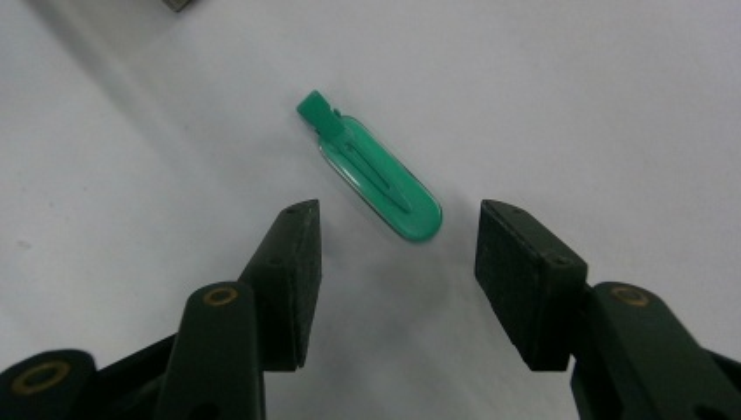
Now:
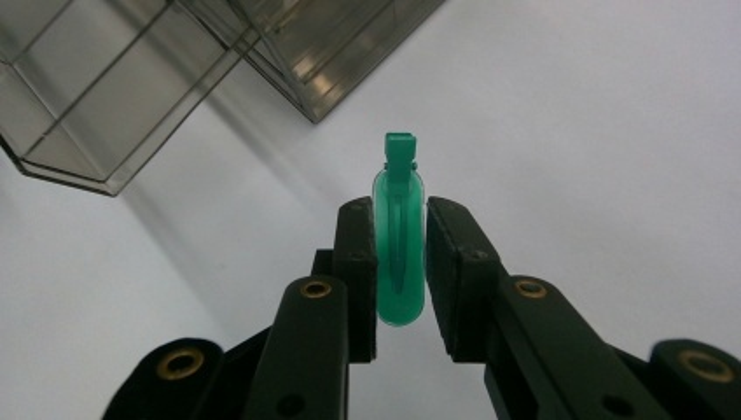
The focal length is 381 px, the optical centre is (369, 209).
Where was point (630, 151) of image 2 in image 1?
[669, 110]
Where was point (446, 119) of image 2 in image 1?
[399, 27]
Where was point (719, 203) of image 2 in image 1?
out of view
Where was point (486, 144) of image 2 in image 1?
[458, 77]
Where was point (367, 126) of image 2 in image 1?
[268, 26]
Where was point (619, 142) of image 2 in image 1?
[657, 95]
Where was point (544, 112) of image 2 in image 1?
[555, 32]
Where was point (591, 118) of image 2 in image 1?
[624, 49]
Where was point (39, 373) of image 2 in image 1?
out of view
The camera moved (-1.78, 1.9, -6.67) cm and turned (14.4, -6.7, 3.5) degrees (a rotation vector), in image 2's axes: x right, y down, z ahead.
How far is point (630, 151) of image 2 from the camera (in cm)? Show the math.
In image 1: (669, 110)
Lens distortion: small
Corrected for the turn = (669, 110) rotated by (-14.4, 6.7, -3.5) degrees = (730, 182)
Disparity in x = 730 − 630 = 100 px
Pixels from centre = 730 − 369 = 361 px
Depth = (focal length × move right − pixels from centre × move ahead) ÷ disparity = (381 × (-1.78) − 361 × (-6.67)) ÷ 100 = (-678.18 − (-2407.87)) ÷ 100 = 1729.69 ÷ 100 = 17.3 cm
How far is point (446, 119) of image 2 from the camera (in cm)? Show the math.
In image 1: (399, 27)
Lens distortion: small
Corrected for the turn = (399, 27) rotated by (-14.4, 6.7, -3.5) degrees = (433, 130)
Disparity in x = 433 − 446 = -13 px
Pixels from centre = 433 − 369 = 64 px
Depth = (focal length × move right − pixels from centre × move ahead) ÷ disparity = (381 × (-1.78) − 64 × (-6.67)) ÷ (-13) = (-678.18 − (-426.88)) ÷ (-13) = -251.3 ÷ (-13) = 19.3 cm
